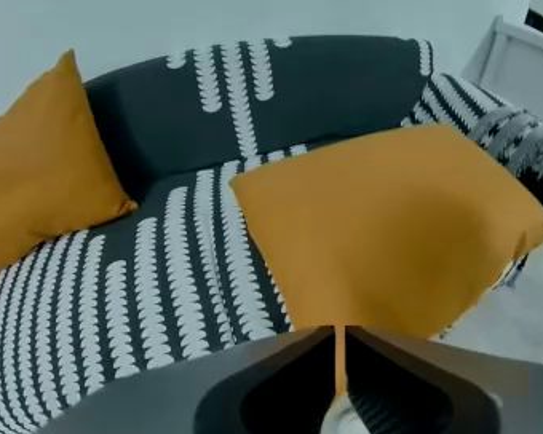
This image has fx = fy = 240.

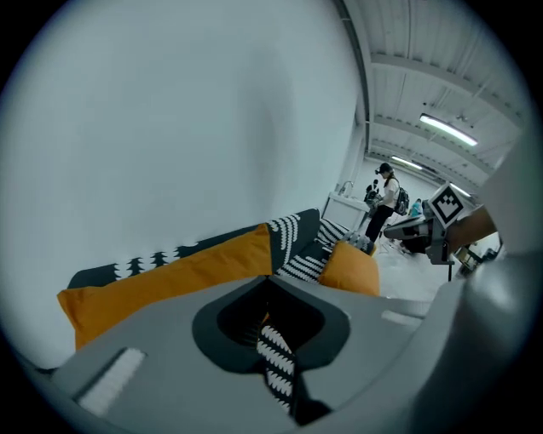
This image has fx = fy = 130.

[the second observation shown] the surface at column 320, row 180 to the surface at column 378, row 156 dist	492.8 centimeters
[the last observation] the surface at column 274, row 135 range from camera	47.3 centimeters
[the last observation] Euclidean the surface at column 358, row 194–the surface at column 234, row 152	530.0 centimeters
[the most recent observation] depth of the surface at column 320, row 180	108.4 centimeters
